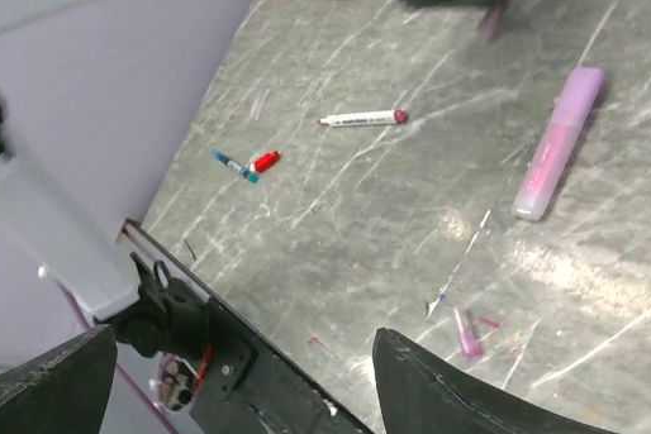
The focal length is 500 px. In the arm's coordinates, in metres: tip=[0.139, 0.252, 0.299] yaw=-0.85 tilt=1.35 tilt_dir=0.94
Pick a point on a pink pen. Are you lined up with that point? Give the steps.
Pink pen: at (585, 80)
Going straight down, the gripper lands at: (546, 419)
Offset right in the image ≈ 0.078 m
Offset up in the image ≈ 0.235 m
Image right, in the arm's axes = (cos(yaw), sin(yaw)) = (cos(-0.85), sin(-0.85)) = (0.660, -0.751)
Image up, in the arm's axes = (-sin(yaw), cos(yaw)) = (0.751, 0.660)
Move = offset right × image right + offset up × image up = 0.078 × (0.660, -0.751) + 0.235 × (0.751, 0.660) = (0.228, 0.097) m
New position = tip + move = (0.139, 0.252) + (0.228, 0.097) = (0.367, 0.349) m
Length of the move = √(0.228² + 0.097²) = 0.248 m
Lined up (within 0.02 m)? 0.248 ≥ 0.02, so no
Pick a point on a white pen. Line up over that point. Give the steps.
White pen: at (394, 117)
Going straight down, the gripper lands at: (546, 419)
Offset right in the image ≈ -0.076 m
Offset up in the image ≈ 0.293 m
Image right, in the arm's axes = (cos(yaw), sin(yaw)) = (cos(-0.85), sin(-0.85)) = (0.660, -0.751)
Image up, in the arm's axes = (-sin(yaw), cos(yaw)) = (0.751, 0.660)
Move = offset right × image right + offset up × image up = -0.076 × (0.660, -0.751) + 0.293 × (0.751, 0.660) = (0.170, 0.250) m
New position = tip + move = (0.139, 0.252) + (0.170, 0.250) = (0.309, 0.502) m
Length of the move = √(0.170² + 0.250²) = 0.302 m
Lined up before the move (within 0.02 m)? 0.302 ≥ 0.02, so no
